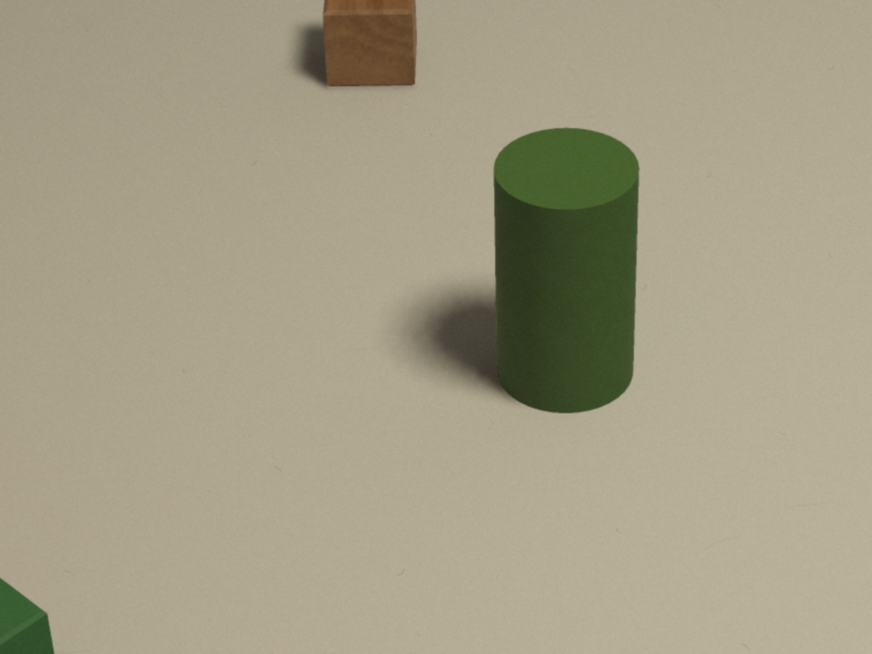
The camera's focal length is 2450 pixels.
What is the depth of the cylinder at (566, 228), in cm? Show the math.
Actual span ≈ 9.4 cm
Edges: (566, 128), (566, 412)
Apparent span = 412 - 128 = 284 px
Distance = focal length * actual span / apparent span = 2450 * 9.4 / 284 = 81.1 cm
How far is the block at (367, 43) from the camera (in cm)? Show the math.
Actual span ≈ 3.6 cm
Edges: (324, 43), (416, 43)
Apparent span = 416 - 324 = 92 px
Distance = focal length * actual span / apparent span = 2450 * 3.6 / 92 = 95.9 cm
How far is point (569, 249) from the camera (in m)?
0.772
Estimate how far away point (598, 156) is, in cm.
78.5
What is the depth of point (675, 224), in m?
0.896
